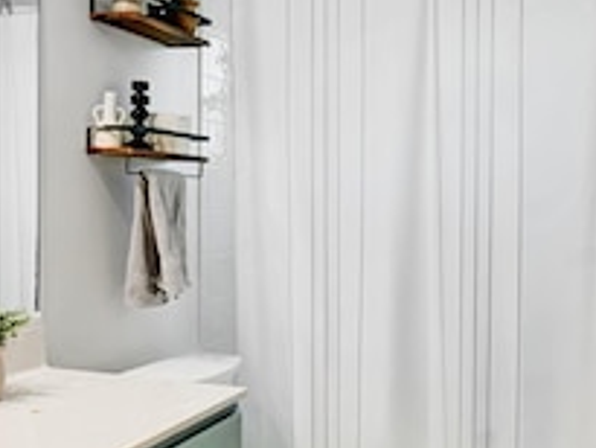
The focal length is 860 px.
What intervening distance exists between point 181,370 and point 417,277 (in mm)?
755

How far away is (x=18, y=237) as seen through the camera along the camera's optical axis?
6.62 feet

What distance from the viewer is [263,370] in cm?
279

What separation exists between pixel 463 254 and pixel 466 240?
0.14ft

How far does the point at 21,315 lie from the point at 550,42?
1.62m

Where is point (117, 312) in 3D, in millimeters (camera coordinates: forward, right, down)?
(2411, -508, 246)

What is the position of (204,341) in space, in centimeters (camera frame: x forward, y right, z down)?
(290, -32, 39)

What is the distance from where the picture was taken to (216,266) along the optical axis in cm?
286

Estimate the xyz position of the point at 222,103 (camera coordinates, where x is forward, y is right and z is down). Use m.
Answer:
(2.83, -0.25, -0.40)

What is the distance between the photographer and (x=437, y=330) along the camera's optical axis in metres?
2.60

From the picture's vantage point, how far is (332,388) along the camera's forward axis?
271 cm

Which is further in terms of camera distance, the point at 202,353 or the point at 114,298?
the point at 202,353

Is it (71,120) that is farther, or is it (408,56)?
(408,56)

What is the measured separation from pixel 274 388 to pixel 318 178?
2.25 feet

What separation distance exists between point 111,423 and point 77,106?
961mm

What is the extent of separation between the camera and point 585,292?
2.45 meters

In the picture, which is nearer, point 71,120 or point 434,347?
point 71,120

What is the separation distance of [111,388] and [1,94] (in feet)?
2.41

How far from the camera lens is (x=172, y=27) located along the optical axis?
247cm

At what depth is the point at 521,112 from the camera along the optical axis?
8.18 feet

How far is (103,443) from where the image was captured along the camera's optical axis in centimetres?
144
